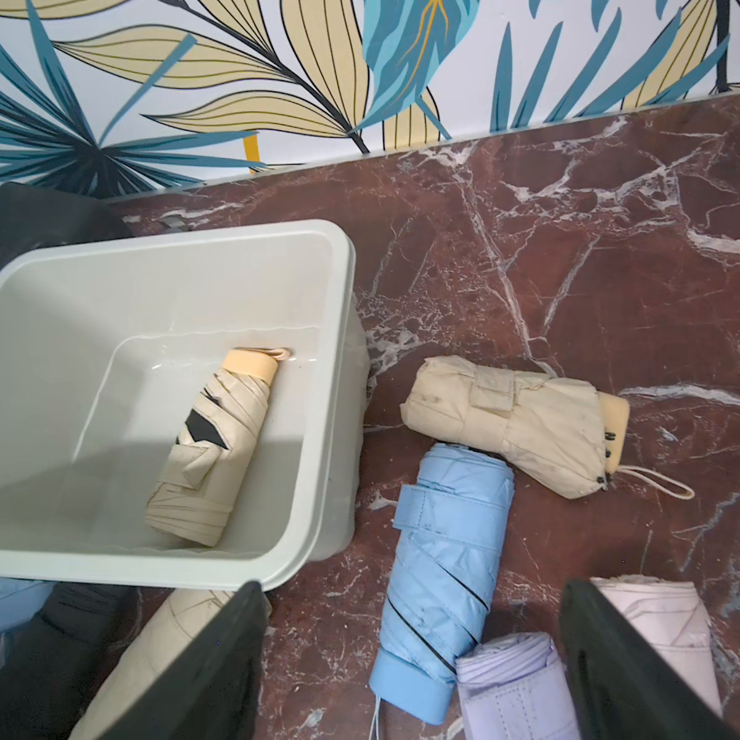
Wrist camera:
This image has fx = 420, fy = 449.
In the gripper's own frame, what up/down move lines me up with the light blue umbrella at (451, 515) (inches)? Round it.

5 in down

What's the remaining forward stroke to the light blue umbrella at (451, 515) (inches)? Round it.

around 6 in

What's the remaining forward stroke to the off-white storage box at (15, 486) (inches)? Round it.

around 7 in

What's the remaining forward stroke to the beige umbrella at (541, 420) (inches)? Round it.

around 7 in

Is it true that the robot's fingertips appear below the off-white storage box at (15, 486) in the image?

yes

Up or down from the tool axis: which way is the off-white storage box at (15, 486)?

down

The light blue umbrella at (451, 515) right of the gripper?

yes

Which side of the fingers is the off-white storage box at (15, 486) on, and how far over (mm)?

312 mm left

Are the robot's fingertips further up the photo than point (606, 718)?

yes

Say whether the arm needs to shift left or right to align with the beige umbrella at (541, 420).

right

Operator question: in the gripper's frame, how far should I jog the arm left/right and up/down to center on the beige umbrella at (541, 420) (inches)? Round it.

3 in right; 3 in down

